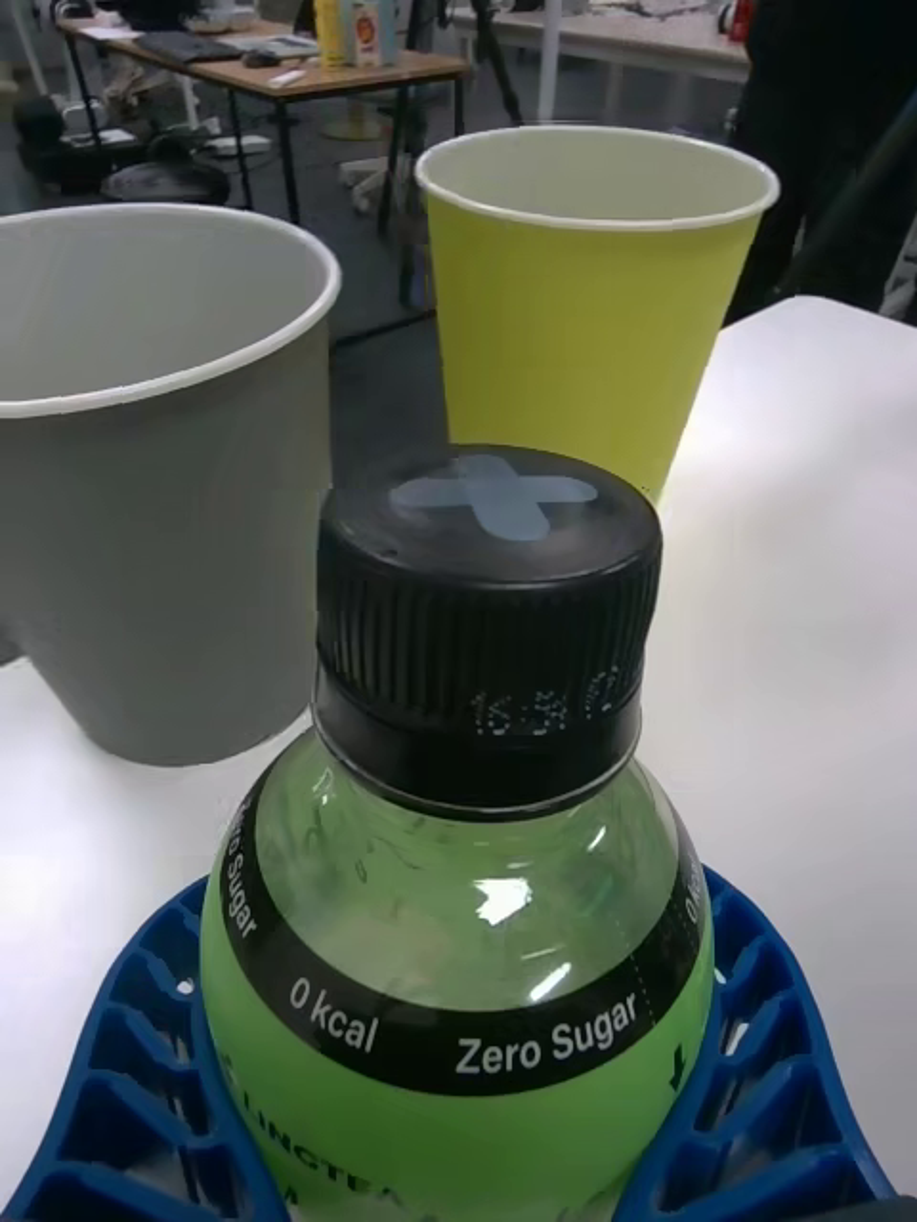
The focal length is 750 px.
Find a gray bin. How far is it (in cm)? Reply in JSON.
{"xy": [146, 478], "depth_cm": 26.7}
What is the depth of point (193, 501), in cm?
28.6
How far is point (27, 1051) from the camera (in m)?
0.31
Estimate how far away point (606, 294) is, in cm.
39.1
